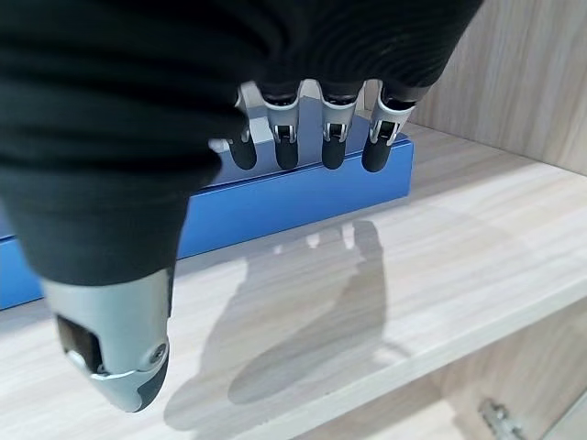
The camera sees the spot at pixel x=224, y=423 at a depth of 11.4cm.
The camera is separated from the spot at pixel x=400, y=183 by 23.3cm.
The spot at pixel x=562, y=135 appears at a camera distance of 22.9cm.
